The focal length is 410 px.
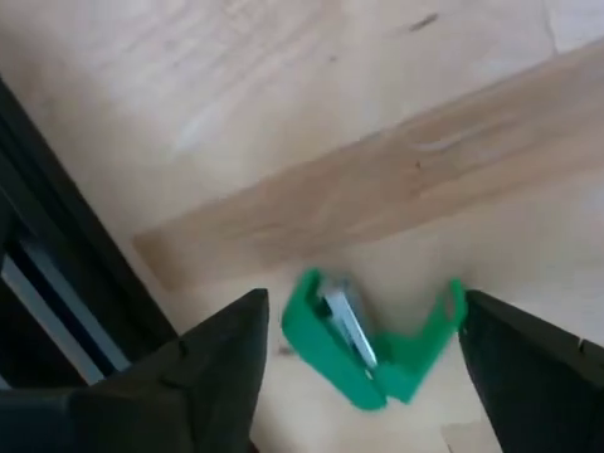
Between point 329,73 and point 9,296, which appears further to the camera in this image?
point 9,296

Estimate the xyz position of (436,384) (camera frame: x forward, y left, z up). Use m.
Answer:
(0.126, -0.042, -0.050)

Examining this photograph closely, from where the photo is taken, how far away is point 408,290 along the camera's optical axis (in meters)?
0.114

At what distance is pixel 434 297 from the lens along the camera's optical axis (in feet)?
0.368

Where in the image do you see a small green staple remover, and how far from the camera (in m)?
[365,342], 0.108 m

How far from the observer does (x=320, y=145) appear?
0.335 ft

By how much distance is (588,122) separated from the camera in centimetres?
8.3

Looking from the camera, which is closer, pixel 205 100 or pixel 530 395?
pixel 530 395

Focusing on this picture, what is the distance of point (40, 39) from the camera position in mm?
109

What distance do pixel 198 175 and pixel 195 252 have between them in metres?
0.026

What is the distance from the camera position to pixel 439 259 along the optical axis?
4.21 inches

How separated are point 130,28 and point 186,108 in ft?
0.072

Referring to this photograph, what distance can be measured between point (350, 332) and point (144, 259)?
70 millimetres

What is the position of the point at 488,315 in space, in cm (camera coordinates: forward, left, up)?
(8.7, -4.1, -1.9)

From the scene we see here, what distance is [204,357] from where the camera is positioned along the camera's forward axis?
0.225ft

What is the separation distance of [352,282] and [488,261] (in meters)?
0.037

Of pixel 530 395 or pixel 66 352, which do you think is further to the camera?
pixel 66 352

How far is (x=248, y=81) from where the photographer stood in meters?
0.100
